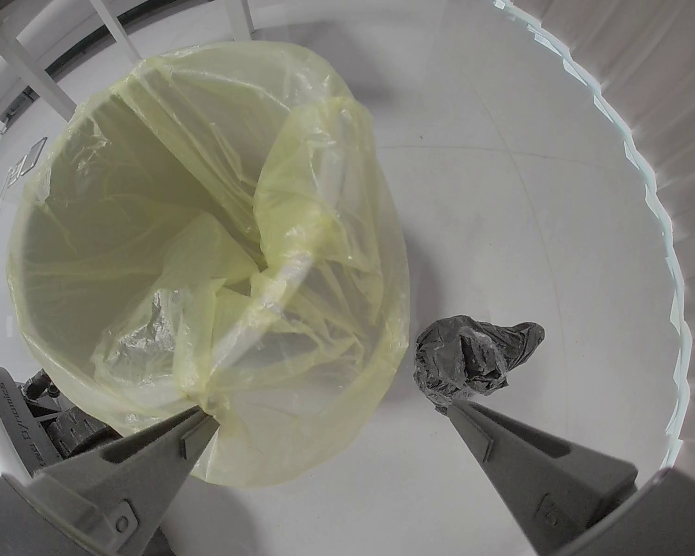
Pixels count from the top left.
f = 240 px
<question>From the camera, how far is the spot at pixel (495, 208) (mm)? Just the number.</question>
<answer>365</answer>
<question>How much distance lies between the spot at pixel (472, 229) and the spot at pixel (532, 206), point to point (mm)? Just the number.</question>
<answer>157</answer>
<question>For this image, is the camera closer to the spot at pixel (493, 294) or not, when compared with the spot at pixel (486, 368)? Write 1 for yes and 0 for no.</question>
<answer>0</answer>
